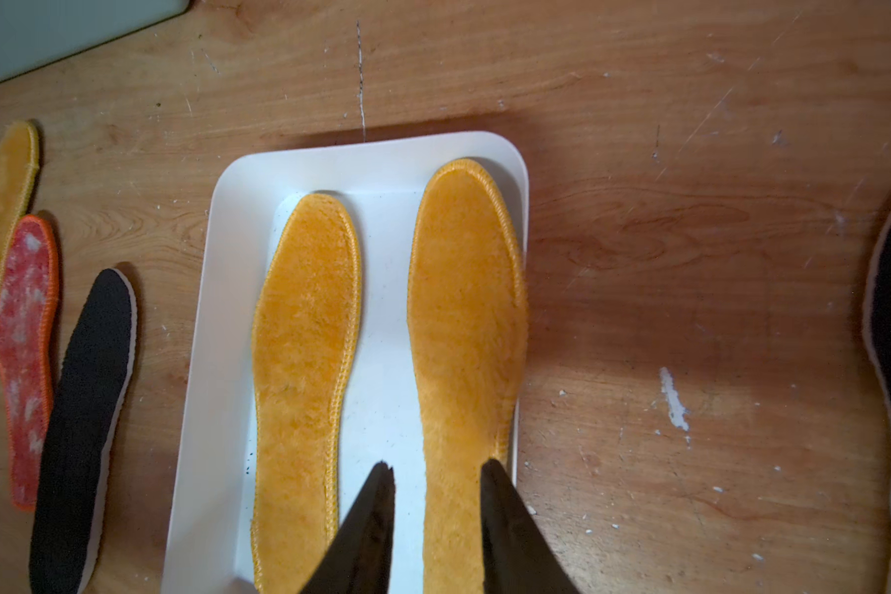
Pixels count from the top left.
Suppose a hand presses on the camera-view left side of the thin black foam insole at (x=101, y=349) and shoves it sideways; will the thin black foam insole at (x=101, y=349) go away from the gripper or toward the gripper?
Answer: Toward the gripper.
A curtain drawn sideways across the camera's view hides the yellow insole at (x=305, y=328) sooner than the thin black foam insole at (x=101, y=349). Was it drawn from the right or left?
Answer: Right.
